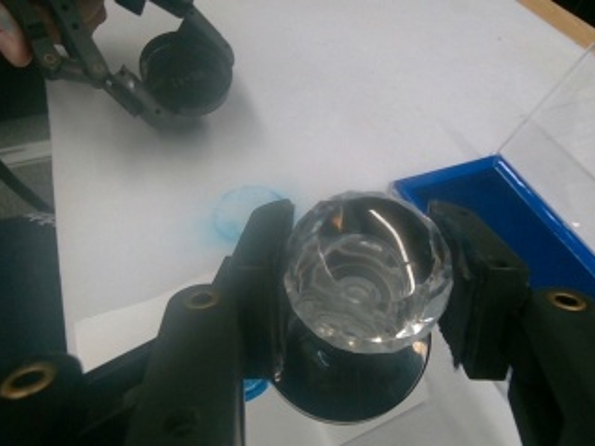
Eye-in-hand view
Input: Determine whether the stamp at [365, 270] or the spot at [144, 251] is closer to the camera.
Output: The stamp at [365, 270].
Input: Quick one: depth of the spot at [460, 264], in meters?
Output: Around 0.081m.
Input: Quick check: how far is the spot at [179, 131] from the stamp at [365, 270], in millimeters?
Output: Around 242mm.
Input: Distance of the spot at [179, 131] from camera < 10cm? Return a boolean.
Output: False
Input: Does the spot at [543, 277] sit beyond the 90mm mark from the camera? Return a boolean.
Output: True
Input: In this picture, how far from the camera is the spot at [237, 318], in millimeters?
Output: Around 68mm.
